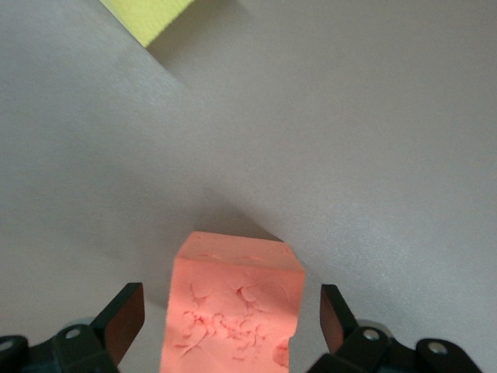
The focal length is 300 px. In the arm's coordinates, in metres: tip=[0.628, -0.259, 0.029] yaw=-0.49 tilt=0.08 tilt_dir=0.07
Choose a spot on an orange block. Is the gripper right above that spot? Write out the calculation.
Orange block: at (237, 287)
Going straight down, the gripper lands at: (232, 303)
Offset right in the image ≈ 0.003 m
Offset up in the image ≈ 0.018 m
Image right, in the arm's axes = (cos(yaw), sin(yaw)) = (cos(-0.49), sin(-0.49)) = (0.882, -0.471)
Image up, in the arm's axes = (-sin(yaw), cos(yaw)) = (0.471, 0.882)
Move = offset right × image right + offset up × image up = 0.003 × (0.882, -0.471) + 0.018 × (0.471, 0.882) = (0.011, 0.014) m
Target = tip + move = (0.628, -0.259) + (0.011, 0.014) = (0.639, -0.245) m
Distance to move = √(0.011² + 0.014²) = 0.018 m
Lined up (within 0.02 m)? 0.018 < 0.02, so yes
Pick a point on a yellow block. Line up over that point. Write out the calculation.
Yellow block: at (145, 17)
Going straight down, the gripper lands at: (232, 303)
Offset right in the image ≈ -0.042 m
Offset up in the image ≈ 0.155 m
Image right, in the arm's axes = (cos(yaw), sin(yaw)) = (cos(-0.49), sin(-0.49)) = (0.882, -0.471)
Image up, in the arm's axes = (-sin(yaw), cos(yaw)) = (0.471, 0.882)
Move = offset right × image right + offset up × image up = -0.042 × (0.882, -0.471) + 0.155 × (0.471, 0.882) = (0.036, 0.156) m
Target = tip + move = (0.628, -0.259) + (0.036, 0.156) = (0.664, -0.103) m
Distance to move = √(0.036² + 0.156²) = 0.160 m
Lined up before moving (within 0.02 m)? 0.160 ≥ 0.02, so no
